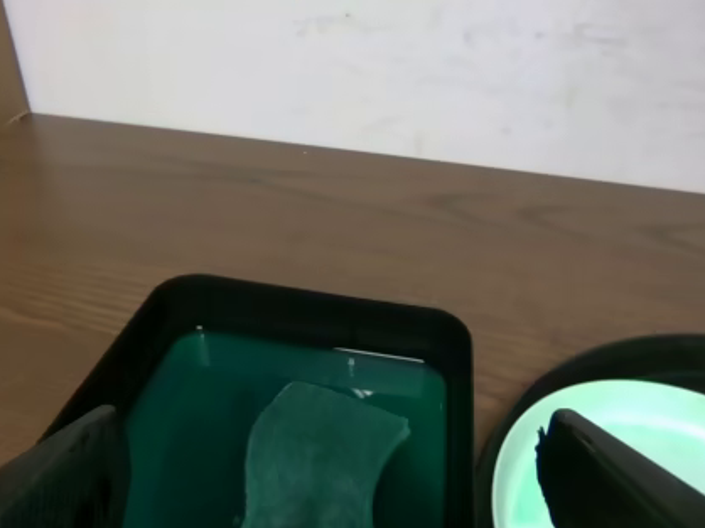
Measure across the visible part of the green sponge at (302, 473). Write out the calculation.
Actual span ~ 6.0 cm
Endpoints: (247, 458), (373, 494)
Span in the image = sqrt((373 - 247)**2 + (494 - 458)**2) = 131 px
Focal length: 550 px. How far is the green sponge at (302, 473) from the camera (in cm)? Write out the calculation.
Depth = focal length * actual span / span in the image = 550 * 6.0 / 131 = 25.2 cm
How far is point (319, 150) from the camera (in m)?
0.624
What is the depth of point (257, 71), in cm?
60.0
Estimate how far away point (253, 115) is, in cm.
62.7
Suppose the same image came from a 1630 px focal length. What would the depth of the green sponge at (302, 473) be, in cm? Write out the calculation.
Depth = focal length * actual span / span in the image = 1630 * 6.0 / 131 = 74.7 cm
